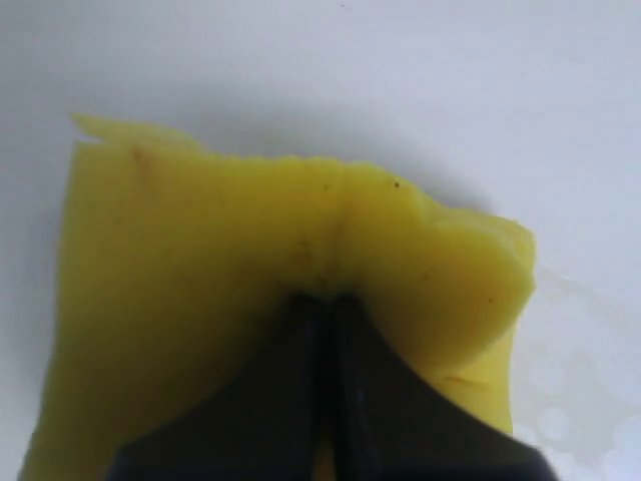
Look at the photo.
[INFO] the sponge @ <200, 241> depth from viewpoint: 5 inches.
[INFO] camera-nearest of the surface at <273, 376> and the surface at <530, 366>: The surface at <273, 376>.
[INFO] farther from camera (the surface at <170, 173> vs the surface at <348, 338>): The surface at <170, 173>.
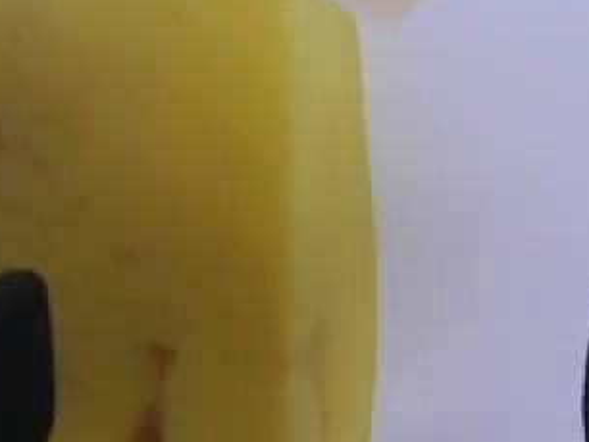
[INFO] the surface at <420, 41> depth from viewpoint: 8 inches.
